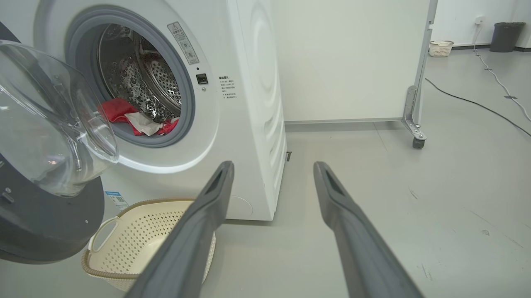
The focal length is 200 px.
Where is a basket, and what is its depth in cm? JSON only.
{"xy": [115, 262], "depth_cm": 50.9}
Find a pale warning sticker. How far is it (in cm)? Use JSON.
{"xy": [174, 27], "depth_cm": 36.2}
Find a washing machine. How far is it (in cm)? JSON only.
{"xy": [198, 44], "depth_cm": 36.9}
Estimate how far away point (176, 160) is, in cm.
54.0
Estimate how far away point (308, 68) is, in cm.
84.5
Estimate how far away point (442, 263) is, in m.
0.43
